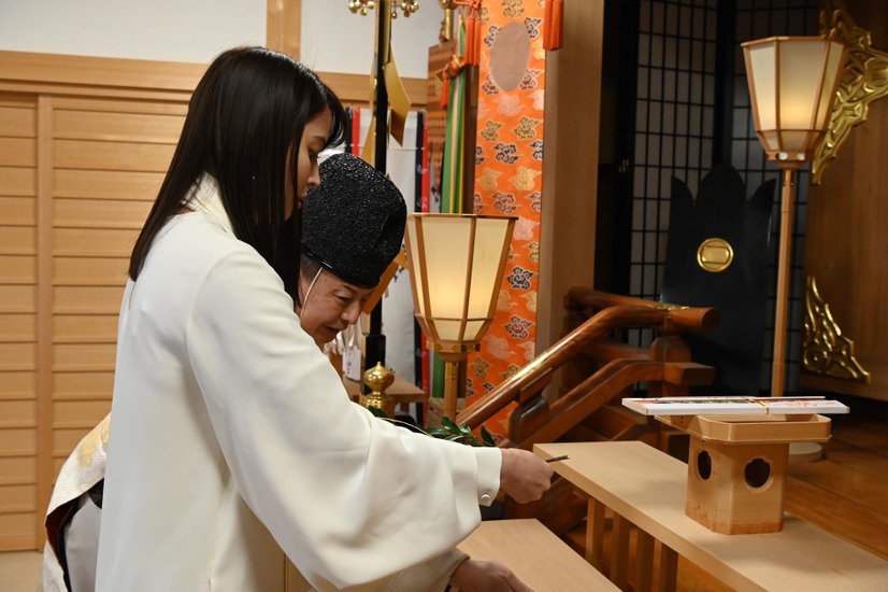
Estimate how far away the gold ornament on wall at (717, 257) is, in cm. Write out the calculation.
Edge pixels: (696, 255), (734, 255)
Actual size ~ 24.9 cm
Size in the image = 734 - 696 = 38 px
Focal length ~ 890 px
Depth = focal length * actual size / size in the image = 890 * 24.9 / 38 = 583.2 cm
